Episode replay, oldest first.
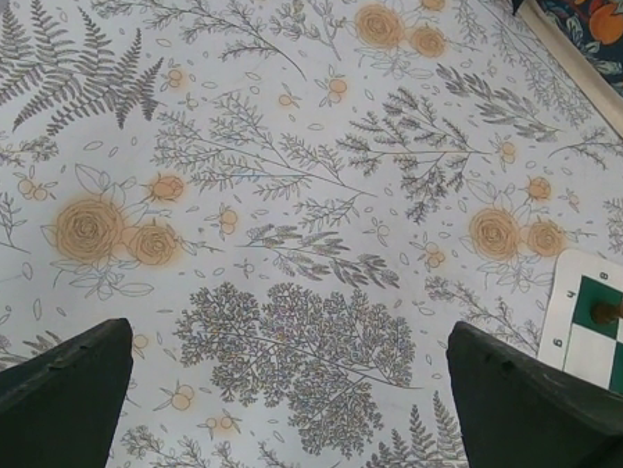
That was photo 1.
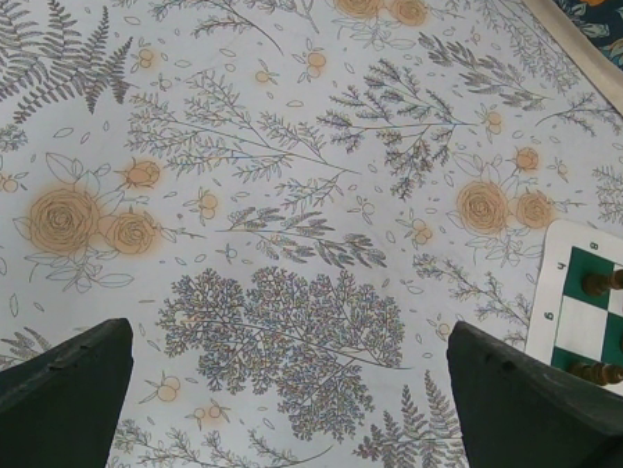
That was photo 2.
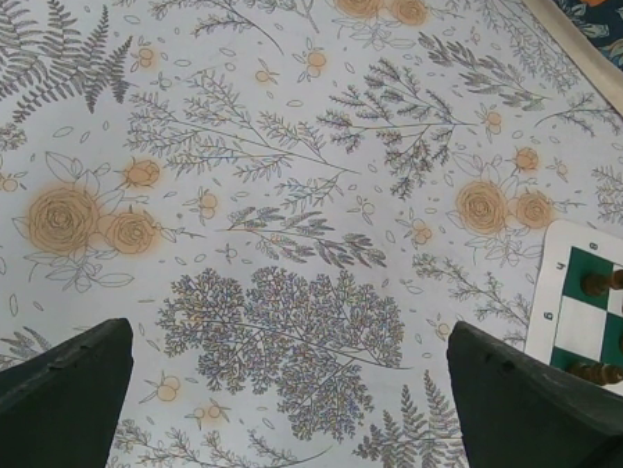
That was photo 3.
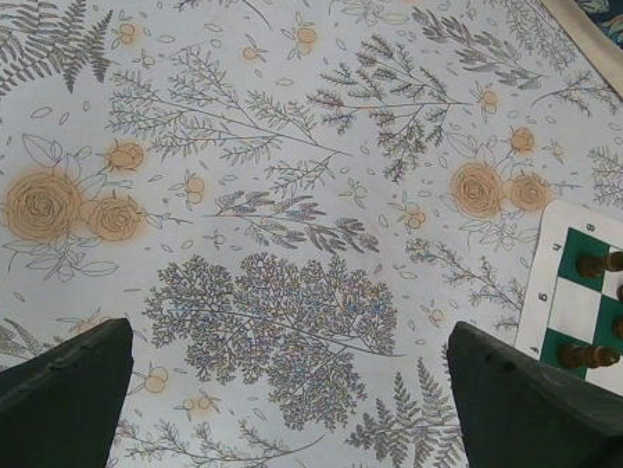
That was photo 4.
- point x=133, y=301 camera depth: 0.309 metres.
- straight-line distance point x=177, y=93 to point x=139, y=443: 0.212 metres.
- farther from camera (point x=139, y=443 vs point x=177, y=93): Point x=177, y=93.
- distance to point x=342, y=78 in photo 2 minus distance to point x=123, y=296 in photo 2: 0.071 metres.
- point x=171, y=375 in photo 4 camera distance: 0.306 metres.
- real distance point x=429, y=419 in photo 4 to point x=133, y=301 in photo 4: 0.195 metres.
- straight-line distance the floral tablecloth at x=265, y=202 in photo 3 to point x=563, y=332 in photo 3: 0.225 metres.
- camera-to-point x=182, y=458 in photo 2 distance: 0.303 metres.
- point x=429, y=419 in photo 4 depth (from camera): 0.337 metres.
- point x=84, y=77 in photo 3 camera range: 0.349 metres.
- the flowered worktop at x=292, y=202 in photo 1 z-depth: 0.371 metres.
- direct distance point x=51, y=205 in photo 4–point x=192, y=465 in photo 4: 0.170 metres.
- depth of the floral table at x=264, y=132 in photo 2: 0.367 metres.
